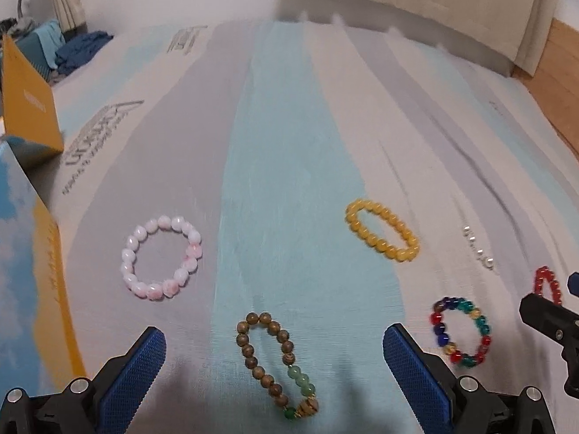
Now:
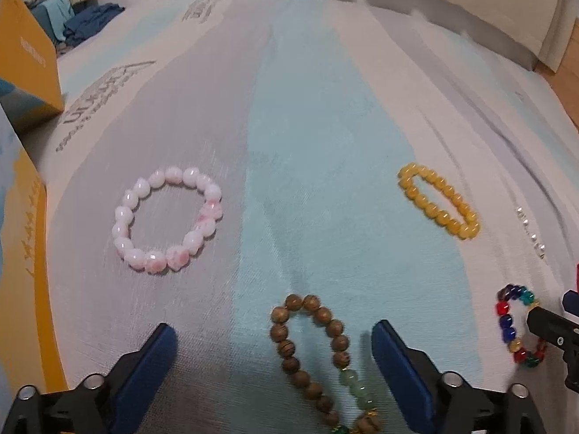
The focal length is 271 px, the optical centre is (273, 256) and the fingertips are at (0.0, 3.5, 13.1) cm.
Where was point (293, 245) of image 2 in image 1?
[254, 276]
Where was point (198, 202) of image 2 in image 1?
[184, 244]
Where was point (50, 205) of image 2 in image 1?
[64, 242]
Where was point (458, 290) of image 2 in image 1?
[391, 305]
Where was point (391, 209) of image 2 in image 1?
[335, 241]
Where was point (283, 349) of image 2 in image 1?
[245, 350]
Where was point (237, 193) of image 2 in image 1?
[213, 237]
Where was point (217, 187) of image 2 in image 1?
[197, 233]
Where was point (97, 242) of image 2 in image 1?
[109, 275]
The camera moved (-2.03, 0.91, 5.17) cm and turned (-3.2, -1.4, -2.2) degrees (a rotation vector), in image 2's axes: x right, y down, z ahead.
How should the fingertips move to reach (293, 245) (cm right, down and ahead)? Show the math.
In image 1: (254, 276)
Lens distortion: small
Corrected for the turn = (254, 276) rotated by (3.2, 1.4, 2.2) degrees = (260, 260)
Shift in x = 260 - 293 = -33 px
Pixels from centre = 260 - 273 = -13 px
Depth = (focal length * move right - pixels from centre * move ahead) / shift = (271 * (-2.03) - (-13) * 5.17) / (-33) = (-550.13 - (-67.21)) / (-33) = -482.92 / (-33) = 14.6 cm
Right of the camera = (x - centre x) * depth / focal length = (293 - 273) * 14.6 / 271 = 1.1 cm
Down from the camera = (y - centre y) * depth / focal length = (245 - 256) * 14.6 / 271 = -0.6 cm
Offset = (right, down, depth) - fingertips = (1.1, -0.6, 14.6) - (0.0, 3.5, 13.1) = (1.1, -4.1, 1.5) cm
Would closing now pinch that exact spot? no
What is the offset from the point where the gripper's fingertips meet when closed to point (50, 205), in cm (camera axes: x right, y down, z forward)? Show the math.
In image 1: (64, 242)
Lens distortion: too large to triangulate
Estimated depth ≈ 15.5 cm
Right of the camera ≈ -17.4 cm
Down from the camera ≈ -4.0 cm
Offset = (right, down, depth) - fingertips = (-17.4, -4.0, 15.5) - (0.0, 3.5, 13.1) = (-17.4, -7.5, 2.4) cm
Would closing now pinch that exact spot? no
